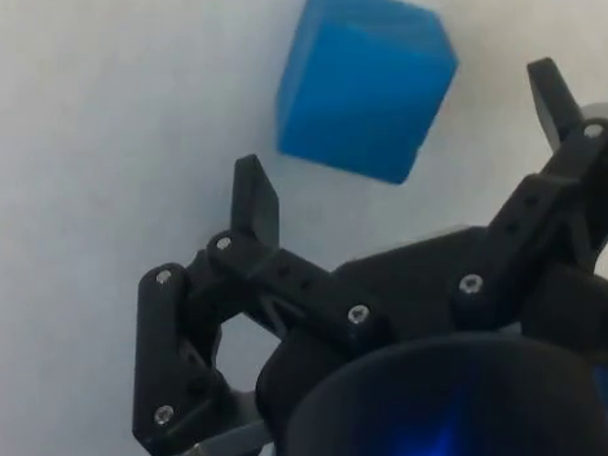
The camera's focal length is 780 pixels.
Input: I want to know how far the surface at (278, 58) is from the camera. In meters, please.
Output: about 0.31 metres
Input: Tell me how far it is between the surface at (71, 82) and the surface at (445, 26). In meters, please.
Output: about 0.15 metres
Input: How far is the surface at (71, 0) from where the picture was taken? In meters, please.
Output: about 0.29 metres
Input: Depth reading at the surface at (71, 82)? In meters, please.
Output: about 0.31 metres
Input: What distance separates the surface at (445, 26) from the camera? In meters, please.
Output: about 0.30 metres
